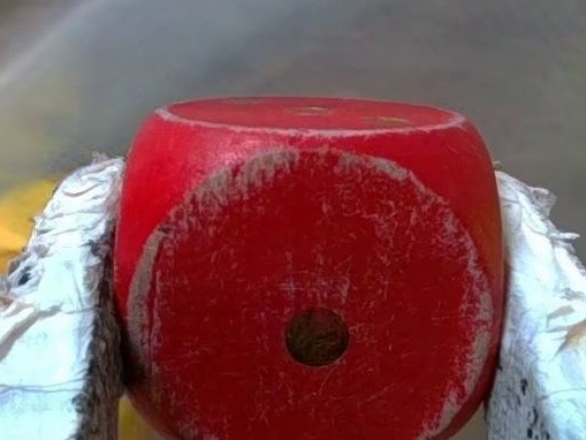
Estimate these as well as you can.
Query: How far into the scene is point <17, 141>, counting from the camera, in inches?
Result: 8.4 inches.
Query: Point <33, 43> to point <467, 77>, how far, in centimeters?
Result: 11.8 centimeters.
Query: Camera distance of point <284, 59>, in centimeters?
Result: 19.0 centimeters.
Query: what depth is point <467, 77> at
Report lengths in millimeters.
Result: 183 millimeters.
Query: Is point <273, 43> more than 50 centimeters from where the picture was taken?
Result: No.
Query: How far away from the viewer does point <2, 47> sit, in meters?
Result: 0.208 meters.
